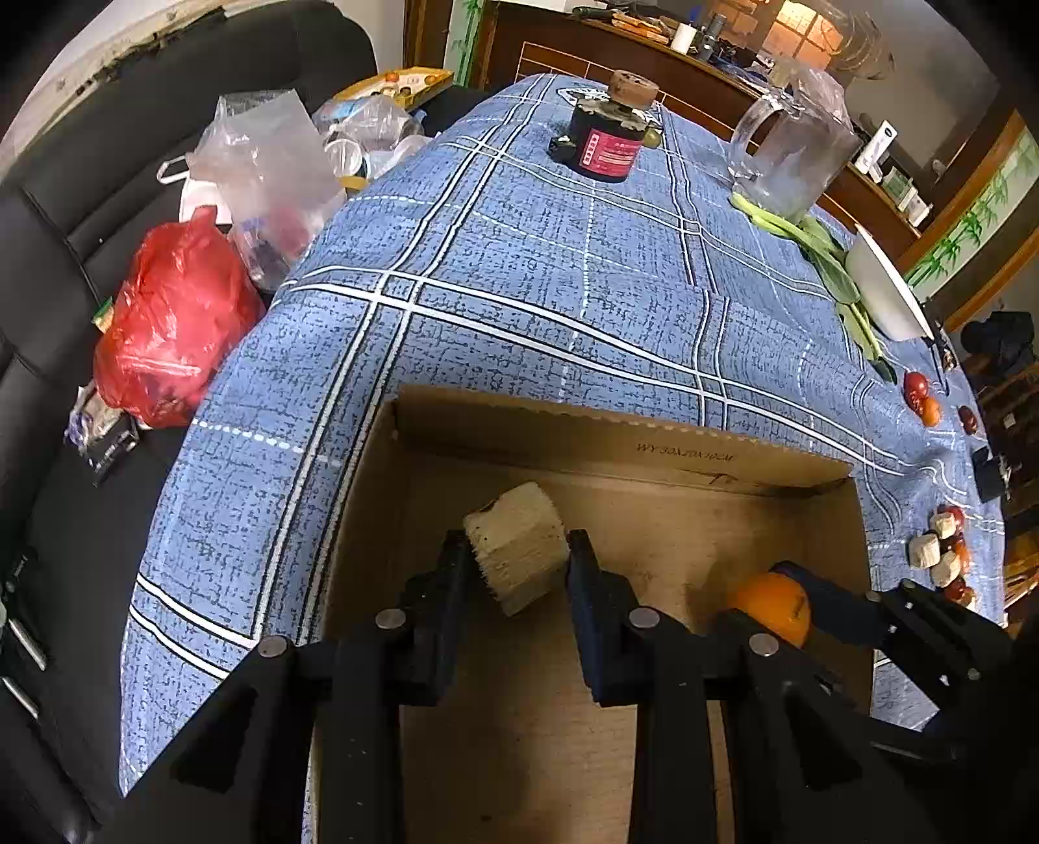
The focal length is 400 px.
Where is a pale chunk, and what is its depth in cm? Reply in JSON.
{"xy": [517, 546], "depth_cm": 10.6}
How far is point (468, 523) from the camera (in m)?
0.111
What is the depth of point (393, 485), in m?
0.123
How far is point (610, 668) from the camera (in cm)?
6.8
